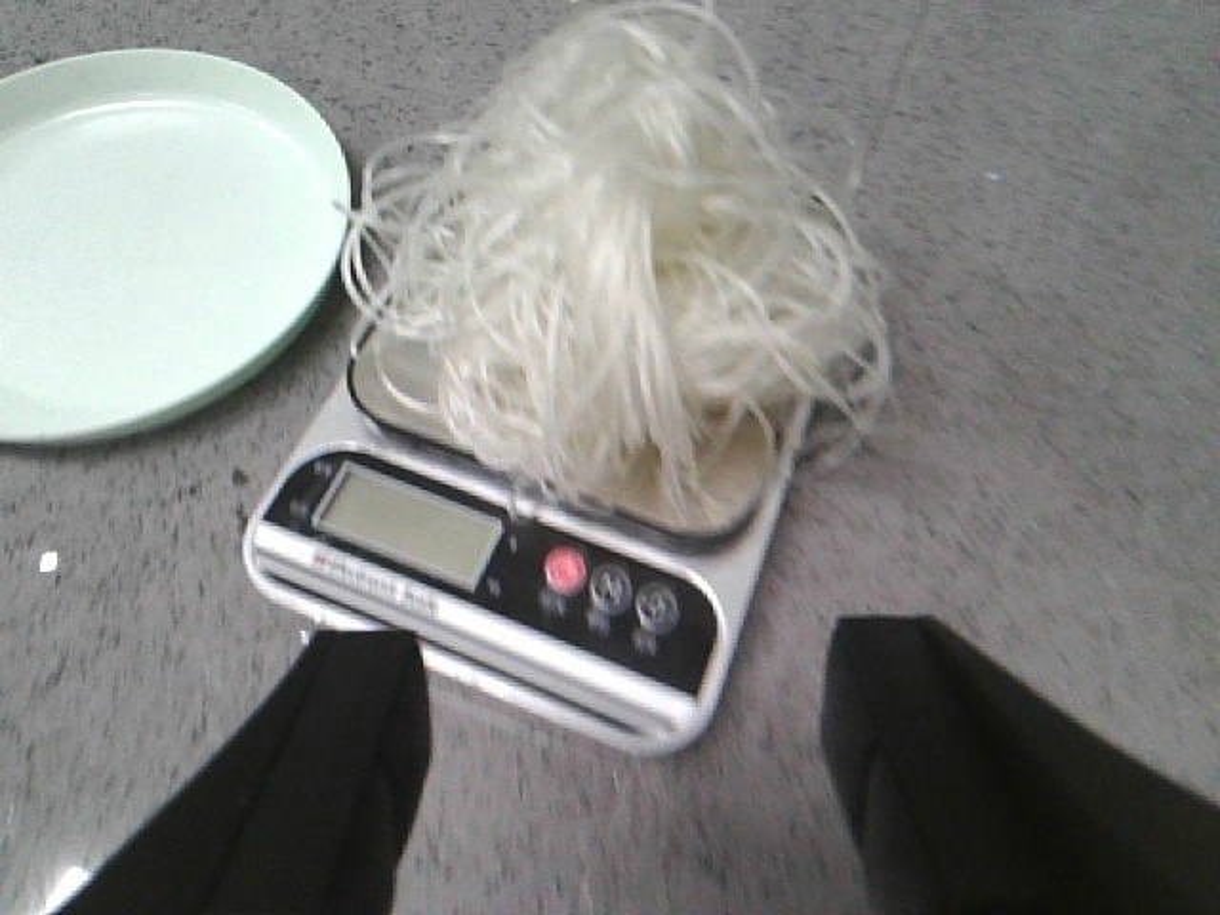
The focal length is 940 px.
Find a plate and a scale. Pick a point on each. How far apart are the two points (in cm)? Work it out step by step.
Plate: at (176, 189), depth ~ 37.5 cm
Scale: at (595, 614), depth ~ 27.4 cm
Difference in the image plane ~ 22.5 cm
Depth difference = 37.5 - 27.4 = 10.1 cm
Straight-line distance = sqrt(difference in the image plane**2 + depth difference**2) = sqrt(22.5**2 + 10.1**2) = 24.7 cm
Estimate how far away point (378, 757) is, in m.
0.088
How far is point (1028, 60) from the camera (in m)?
0.439
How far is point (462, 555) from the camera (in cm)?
28.2
